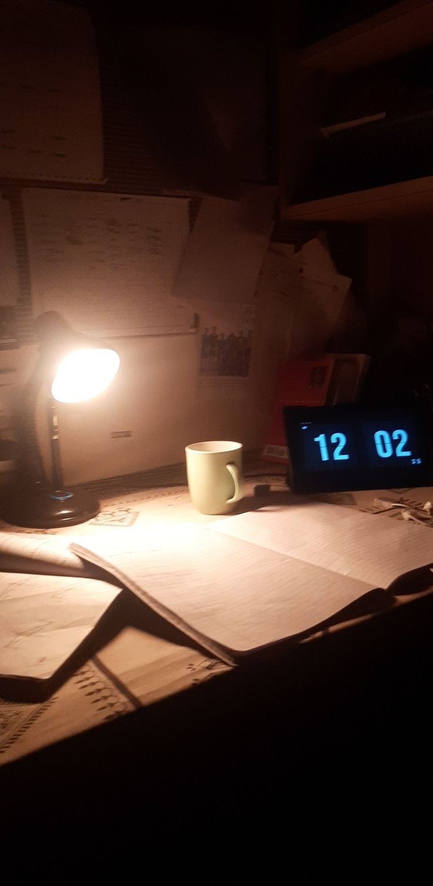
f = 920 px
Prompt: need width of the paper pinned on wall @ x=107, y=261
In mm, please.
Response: Roughly 298 millimeters.

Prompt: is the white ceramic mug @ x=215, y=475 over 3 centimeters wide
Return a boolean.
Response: true

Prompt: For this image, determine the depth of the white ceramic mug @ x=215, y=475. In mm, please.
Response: About 1306 millimeters from the camera.

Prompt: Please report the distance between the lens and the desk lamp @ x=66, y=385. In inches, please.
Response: It's roughly 51.3 inches from the lens.

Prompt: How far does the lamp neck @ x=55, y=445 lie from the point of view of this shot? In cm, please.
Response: Its depth is about 132.5 centimeters.

